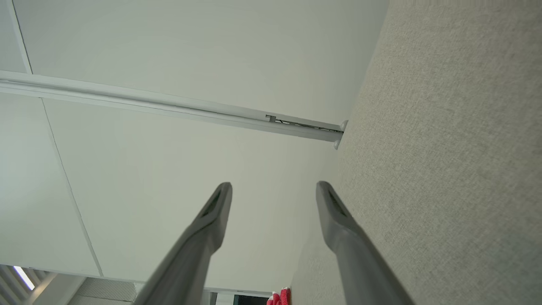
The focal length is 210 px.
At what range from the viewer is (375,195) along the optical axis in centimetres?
24.8

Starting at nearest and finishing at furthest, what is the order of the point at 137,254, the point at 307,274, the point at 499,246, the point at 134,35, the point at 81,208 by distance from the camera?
the point at 499,246 → the point at 307,274 → the point at 134,35 → the point at 81,208 → the point at 137,254

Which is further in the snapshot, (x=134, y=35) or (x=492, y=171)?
(x=134, y=35)

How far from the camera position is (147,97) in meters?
0.668

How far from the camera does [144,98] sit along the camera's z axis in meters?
0.669

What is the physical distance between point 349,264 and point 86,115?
3.057 feet

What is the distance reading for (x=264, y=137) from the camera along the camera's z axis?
0.744 meters

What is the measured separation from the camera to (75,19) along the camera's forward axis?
557mm

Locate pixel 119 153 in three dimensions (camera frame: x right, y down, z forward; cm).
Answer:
(-56.4, -6.5, 76.5)

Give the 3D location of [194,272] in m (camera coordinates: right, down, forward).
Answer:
(-0.024, 0.031, 0.064)

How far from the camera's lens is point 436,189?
0.171 m

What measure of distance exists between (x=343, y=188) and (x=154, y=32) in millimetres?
662

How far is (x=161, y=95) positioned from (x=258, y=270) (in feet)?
3.097

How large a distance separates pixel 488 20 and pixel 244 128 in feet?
2.094

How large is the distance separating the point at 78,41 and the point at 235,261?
3.457ft

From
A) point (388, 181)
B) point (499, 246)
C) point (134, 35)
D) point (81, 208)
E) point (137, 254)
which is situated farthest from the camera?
point (137, 254)

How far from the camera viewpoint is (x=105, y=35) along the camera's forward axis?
1.901ft

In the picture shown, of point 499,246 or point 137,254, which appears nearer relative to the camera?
point 499,246

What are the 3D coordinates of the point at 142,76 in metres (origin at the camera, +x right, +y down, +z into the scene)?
(-0.400, -0.292, 0.637)

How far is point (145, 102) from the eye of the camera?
26.66 inches

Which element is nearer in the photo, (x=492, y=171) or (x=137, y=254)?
(x=492, y=171)

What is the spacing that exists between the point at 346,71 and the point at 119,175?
0.907 metres

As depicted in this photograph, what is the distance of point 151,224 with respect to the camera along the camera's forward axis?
3.107 feet
